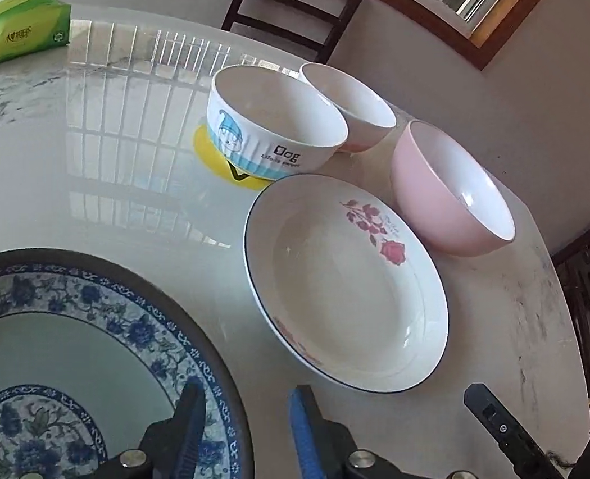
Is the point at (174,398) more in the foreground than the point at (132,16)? Yes.
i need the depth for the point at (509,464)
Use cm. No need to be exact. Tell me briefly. The depth is 24 centimetres.
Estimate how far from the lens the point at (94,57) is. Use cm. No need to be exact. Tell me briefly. The depth is 30 centimetres.
